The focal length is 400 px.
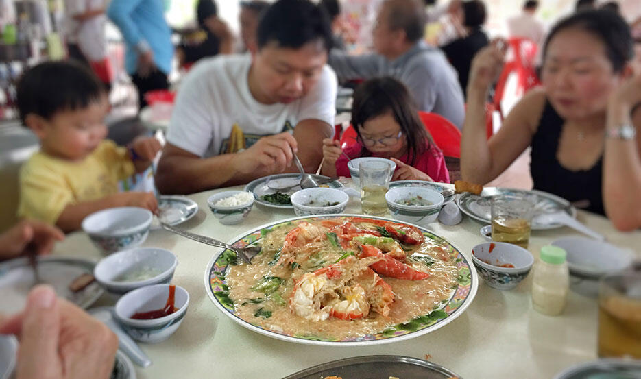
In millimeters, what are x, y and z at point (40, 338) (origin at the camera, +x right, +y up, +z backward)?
(-275, -147, -397)

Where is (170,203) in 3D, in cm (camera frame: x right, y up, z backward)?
(-35, -3, -94)

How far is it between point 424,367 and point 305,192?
0.61 meters

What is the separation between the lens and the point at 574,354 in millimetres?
495

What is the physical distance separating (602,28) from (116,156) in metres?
0.62

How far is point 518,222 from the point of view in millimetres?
766

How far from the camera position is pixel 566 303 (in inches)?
21.2

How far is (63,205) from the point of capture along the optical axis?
1.45 feet

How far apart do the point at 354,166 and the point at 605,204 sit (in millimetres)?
628

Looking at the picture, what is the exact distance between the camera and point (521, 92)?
63 centimetres

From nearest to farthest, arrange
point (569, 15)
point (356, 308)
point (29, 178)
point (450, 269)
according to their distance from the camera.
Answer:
point (29, 178)
point (569, 15)
point (356, 308)
point (450, 269)

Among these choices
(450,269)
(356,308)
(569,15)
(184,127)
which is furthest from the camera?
(184,127)

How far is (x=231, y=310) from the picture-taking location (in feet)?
2.21

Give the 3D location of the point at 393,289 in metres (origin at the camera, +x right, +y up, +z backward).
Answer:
(0.13, -0.19, -0.75)

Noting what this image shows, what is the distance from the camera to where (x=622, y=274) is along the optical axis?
0.45m

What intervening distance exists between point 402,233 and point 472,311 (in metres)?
0.25

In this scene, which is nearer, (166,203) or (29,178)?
(29,178)

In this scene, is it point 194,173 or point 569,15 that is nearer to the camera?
point 569,15

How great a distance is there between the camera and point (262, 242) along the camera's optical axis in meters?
0.91

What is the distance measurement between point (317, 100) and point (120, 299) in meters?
0.70

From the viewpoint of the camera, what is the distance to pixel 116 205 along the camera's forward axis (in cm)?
53

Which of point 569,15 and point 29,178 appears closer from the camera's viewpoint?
point 29,178

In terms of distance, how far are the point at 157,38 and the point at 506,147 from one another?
585mm
